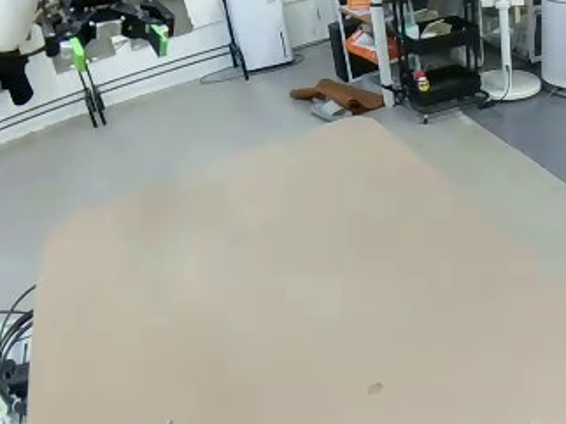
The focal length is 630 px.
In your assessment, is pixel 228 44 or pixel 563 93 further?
pixel 228 44

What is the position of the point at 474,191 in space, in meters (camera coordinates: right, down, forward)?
(0.760, -0.087, 2.416)

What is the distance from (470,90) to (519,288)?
2.649 m

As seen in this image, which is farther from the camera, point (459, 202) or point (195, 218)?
point (195, 218)

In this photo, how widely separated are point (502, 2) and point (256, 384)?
110.73 inches

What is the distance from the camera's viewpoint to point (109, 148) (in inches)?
140.63

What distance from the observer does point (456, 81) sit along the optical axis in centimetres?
307.9

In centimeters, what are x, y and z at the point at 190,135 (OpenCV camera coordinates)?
(-52.2, -43.1, 347.2)

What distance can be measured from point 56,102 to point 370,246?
3741 mm

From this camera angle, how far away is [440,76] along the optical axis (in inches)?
123.60

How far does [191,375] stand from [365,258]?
248mm

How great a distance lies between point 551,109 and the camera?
9.516 ft

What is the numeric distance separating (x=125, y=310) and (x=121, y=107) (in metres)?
3.611

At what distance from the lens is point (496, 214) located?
2.249 m

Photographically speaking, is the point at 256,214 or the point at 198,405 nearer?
the point at 198,405

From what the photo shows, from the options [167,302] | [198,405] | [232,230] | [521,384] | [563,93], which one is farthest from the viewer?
[563,93]

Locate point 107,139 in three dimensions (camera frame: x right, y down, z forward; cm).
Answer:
(-106.2, -44.9, 368.1)

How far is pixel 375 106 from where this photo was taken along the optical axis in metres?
3.284

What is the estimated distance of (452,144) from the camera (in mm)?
2777

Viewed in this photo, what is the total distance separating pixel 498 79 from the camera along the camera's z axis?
10.452 ft

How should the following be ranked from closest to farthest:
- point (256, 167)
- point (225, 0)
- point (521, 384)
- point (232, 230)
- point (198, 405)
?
point (521, 384) < point (198, 405) < point (232, 230) < point (256, 167) < point (225, 0)

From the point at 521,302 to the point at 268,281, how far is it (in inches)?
11.55

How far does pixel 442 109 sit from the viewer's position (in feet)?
10.236
